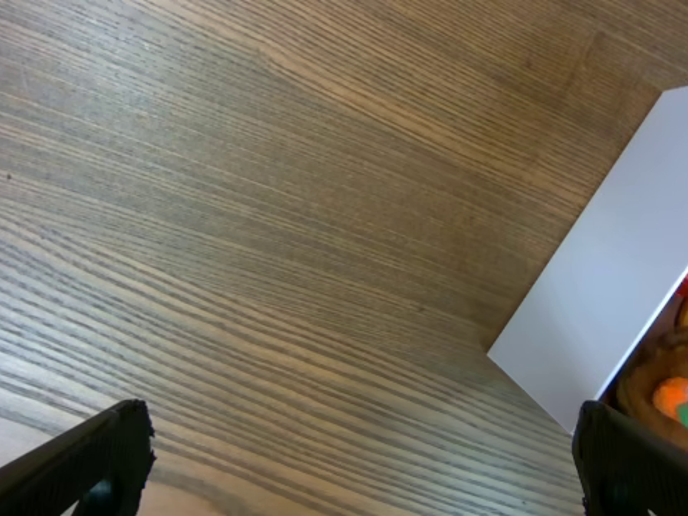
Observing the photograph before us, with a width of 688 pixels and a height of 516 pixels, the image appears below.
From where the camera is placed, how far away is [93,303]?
0.840ft

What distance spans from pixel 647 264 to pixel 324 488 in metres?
0.225

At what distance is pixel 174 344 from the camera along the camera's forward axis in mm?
265

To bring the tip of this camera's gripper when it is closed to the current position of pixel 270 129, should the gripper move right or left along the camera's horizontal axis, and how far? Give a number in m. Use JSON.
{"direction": "left", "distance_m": 0.042}

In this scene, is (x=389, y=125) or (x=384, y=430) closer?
(x=389, y=125)

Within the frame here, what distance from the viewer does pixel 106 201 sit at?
0.247 meters

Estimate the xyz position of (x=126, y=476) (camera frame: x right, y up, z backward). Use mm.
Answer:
(-41, -41, -88)

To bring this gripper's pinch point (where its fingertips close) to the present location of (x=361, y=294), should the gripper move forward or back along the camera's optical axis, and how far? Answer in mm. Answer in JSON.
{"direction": "forward", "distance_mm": 175}

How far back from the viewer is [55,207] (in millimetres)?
245

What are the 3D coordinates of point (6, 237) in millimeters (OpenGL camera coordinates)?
(-174, 11, -245)

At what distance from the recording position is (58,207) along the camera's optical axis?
245 millimetres

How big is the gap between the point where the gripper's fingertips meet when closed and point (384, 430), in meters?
0.209

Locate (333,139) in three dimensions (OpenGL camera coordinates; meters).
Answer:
(-0.006, 0.064, -0.252)

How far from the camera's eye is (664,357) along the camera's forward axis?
22.7cm

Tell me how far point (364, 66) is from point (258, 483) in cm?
25.2

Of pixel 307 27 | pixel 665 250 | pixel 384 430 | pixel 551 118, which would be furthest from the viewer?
pixel 384 430

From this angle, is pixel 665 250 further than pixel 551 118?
No

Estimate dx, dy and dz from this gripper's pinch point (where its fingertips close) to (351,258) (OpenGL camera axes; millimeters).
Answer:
(1, 34, -171)

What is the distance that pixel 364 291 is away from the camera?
27.0cm

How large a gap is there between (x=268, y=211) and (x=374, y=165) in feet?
0.208

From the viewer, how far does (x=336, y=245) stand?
0.263 metres

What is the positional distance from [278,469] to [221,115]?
0.688ft

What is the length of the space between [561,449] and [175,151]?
30.4 cm

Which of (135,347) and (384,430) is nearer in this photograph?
(135,347)

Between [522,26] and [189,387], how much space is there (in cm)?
27.6

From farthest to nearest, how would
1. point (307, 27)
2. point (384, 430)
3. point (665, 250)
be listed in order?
point (384, 430) > point (307, 27) > point (665, 250)

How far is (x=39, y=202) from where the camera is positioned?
0.800 ft
